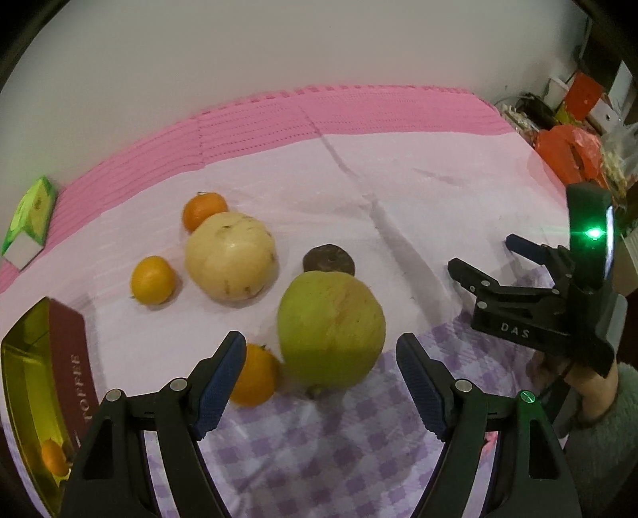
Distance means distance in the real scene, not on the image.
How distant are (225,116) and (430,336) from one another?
14.42 inches

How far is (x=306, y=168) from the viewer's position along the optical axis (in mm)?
235

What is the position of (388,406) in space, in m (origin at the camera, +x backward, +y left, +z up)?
(-0.144, -0.047, -0.094)

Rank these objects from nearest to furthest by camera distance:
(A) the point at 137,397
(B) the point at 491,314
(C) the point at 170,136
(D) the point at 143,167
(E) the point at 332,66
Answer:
(A) the point at 137,397 < (B) the point at 491,314 < (D) the point at 143,167 < (C) the point at 170,136 < (E) the point at 332,66

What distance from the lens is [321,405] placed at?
143 mm

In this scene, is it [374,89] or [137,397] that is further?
[374,89]

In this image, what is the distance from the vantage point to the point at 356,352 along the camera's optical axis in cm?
10.8

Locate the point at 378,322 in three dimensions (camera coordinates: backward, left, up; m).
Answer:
(-0.117, -0.029, -0.026)

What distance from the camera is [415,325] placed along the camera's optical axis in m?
0.170

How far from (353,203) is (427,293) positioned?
102 mm

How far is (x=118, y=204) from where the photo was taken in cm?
21.2

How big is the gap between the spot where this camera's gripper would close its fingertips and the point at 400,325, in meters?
0.072

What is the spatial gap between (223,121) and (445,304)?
1.126 ft

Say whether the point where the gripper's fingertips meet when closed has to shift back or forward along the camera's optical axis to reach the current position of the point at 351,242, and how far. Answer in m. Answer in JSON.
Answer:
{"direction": "forward", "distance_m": 0.068}

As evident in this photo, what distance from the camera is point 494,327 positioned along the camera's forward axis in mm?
122

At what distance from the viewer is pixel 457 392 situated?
0.218 ft

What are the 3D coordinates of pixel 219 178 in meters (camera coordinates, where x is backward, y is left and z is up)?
(-0.226, 0.105, 0.094)

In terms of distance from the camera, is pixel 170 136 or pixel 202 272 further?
pixel 170 136

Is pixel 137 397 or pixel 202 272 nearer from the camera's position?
pixel 137 397

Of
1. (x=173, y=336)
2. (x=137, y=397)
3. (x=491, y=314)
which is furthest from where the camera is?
(x=173, y=336)

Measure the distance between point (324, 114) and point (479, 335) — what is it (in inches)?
12.50

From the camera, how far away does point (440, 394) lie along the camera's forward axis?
0.221ft

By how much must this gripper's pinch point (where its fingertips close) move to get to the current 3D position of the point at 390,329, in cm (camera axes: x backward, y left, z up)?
(-3.8, -5.2, -0.9)

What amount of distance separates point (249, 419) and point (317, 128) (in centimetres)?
31.0

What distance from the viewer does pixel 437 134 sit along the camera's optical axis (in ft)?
0.957

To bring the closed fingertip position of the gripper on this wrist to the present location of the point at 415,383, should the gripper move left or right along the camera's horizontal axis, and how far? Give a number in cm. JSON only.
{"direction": "right", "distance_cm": 3.9}

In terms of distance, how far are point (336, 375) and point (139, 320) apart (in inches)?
6.48
